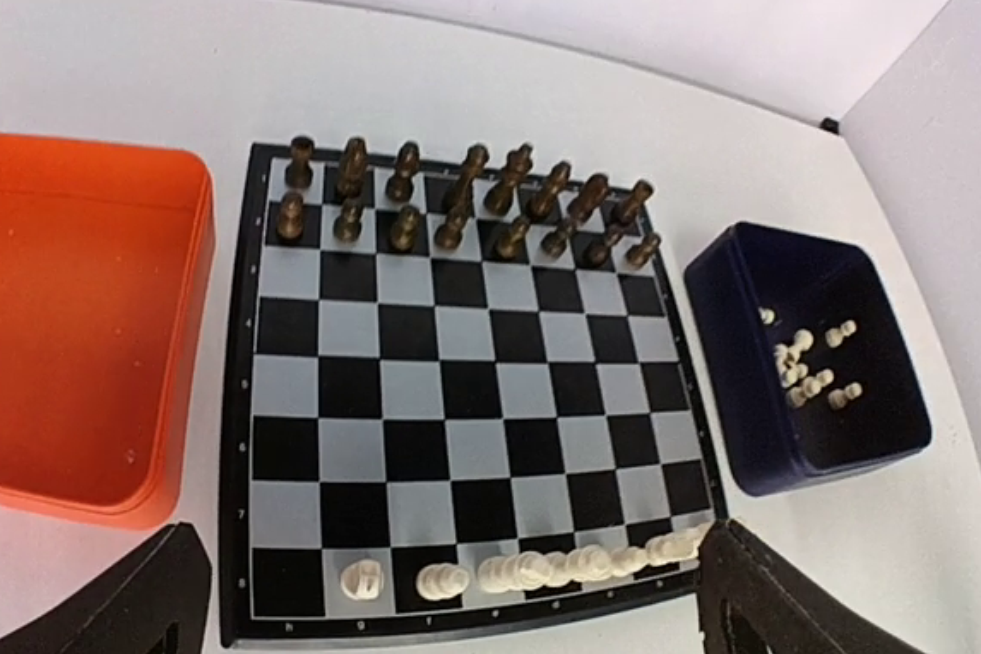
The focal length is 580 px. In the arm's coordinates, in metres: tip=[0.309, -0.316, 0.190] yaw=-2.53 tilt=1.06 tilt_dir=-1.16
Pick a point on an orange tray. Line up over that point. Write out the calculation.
Orange tray: pixel (40, 331)
Spot straight below the gripper: (323, 586)
Offset right in the image ≈ -0.166 m
Offset up in the image ≈ 0.105 m
Image right, in the arm's axes = (cos(yaw), sin(yaw)) = (cos(-2.53), sin(-2.53)) = (-0.819, -0.574)
Image up, in the arm's axes = (-sin(yaw), cos(yaw)) = (0.574, -0.819)
Move = offset right * image right + offset up * image up = -0.166 * (-0.819, -0.574) + 0.105 * (0.574, -0.819) = (0.196, 0.009) m
Goal = tip + move = (0.309, -0.316) + (0.196, 0.009) = (0.505, -0.307) m
Length of the move = sqrt(0.196^2 + 0.009^2) = 0.196 m
Lined up already (within 0.02 m)? 0.196 >= 0.02, so no
